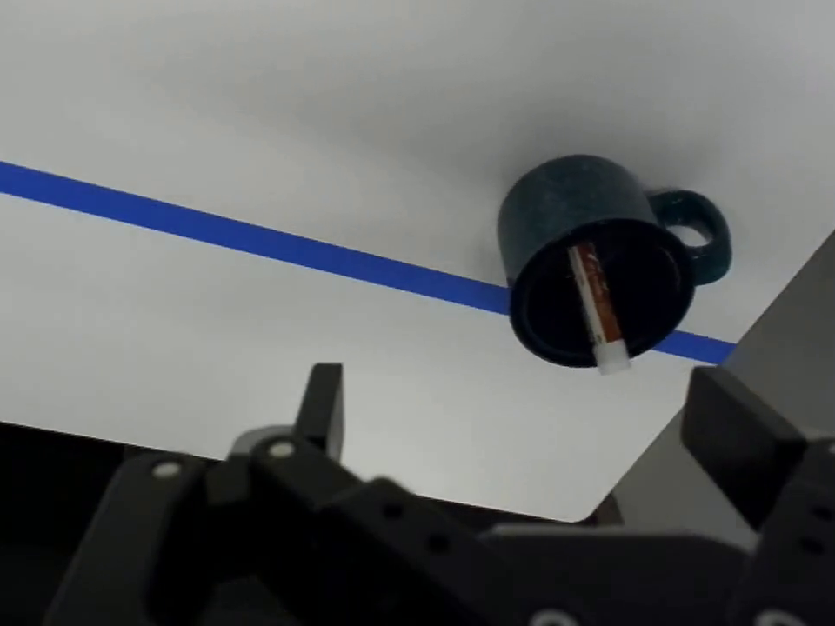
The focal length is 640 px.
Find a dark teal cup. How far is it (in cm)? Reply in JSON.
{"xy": [579, 201], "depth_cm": 35.3}
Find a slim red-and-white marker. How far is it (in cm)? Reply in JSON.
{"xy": [610, 349], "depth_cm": 35.7}
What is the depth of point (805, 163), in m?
0.396
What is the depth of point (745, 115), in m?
0.378
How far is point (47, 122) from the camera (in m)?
0.383
